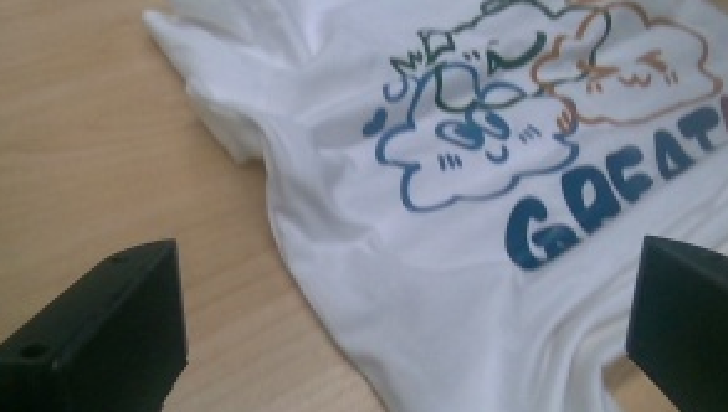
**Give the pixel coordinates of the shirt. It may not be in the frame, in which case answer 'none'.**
(470,184)

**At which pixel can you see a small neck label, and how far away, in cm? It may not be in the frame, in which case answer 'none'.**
none

